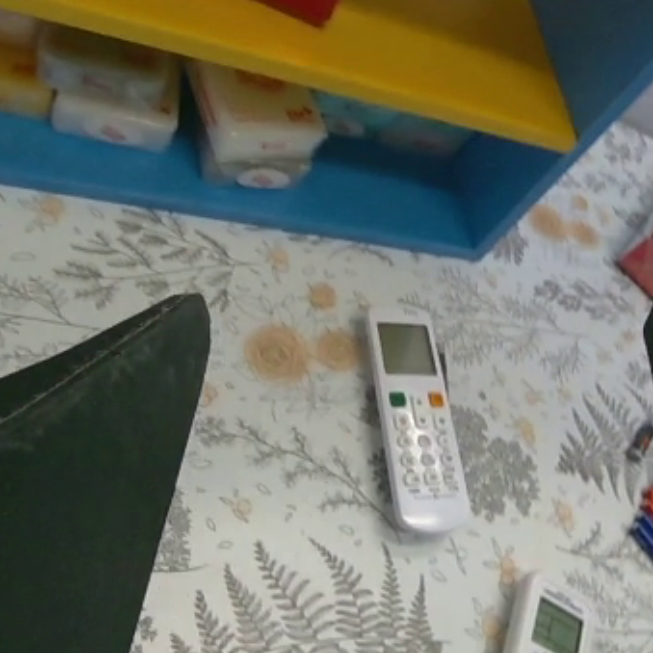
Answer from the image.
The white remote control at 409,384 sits 46.3 centimetres from the camera.
